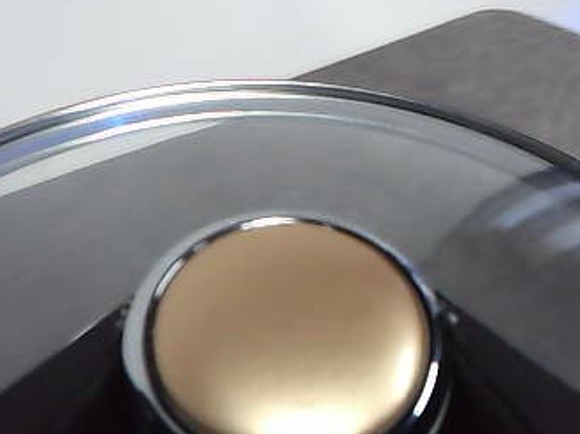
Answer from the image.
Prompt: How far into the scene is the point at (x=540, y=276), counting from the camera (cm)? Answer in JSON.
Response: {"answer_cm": 19.7}

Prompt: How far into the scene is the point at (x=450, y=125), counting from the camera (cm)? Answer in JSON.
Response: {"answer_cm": 21.7}

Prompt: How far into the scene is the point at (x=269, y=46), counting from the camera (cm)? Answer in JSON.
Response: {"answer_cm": 93.8}

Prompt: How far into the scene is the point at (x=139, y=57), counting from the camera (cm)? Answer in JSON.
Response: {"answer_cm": 83.6}

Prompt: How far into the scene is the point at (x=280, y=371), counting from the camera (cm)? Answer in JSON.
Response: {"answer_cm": 9.7}

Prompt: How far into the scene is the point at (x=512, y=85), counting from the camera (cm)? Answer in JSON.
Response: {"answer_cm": 97.4}

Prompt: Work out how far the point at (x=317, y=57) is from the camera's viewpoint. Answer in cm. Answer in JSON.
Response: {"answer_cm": 99.3}

